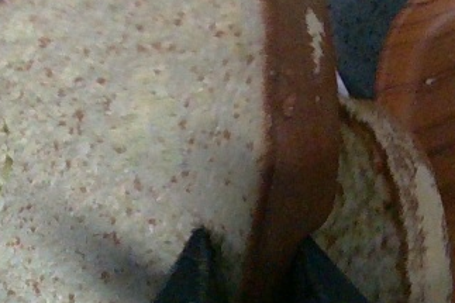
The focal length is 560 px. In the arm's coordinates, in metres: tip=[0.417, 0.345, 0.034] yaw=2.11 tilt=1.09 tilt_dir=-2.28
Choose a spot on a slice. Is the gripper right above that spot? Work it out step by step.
Slice: pixel (144, 97)
Where the gripper would land: (250, 248)
Gap right in the picture ~ -0.018 m
Gap up in the picture ~ 0.031 m
Picture right, in the arm's axes = (cos(yaw), sin(yaw)) = (cos(2.11), sin(2.11)) = (-0.513, 0.858)
Picture up, in the arm's axes = (-sin(yaw), cos(yaw)) = (-0.858, -0.513)
Move = gap right * picture right + gap up * picture up = -0.018 * (-0.513, 0.858) + 0.031 * (-0.858, -0.513) = (-0.017, -0.031) m
Target = tip + move = (0.417, 0.345) + (-0.017, -0.031) = (0.400, 0.314) m
Length of the move = sqrt((-0.017)**2 + (-0.031)**2) = 0.035 m
Lined up (within 0.02 m)? 0.035 >= 0.02, so no
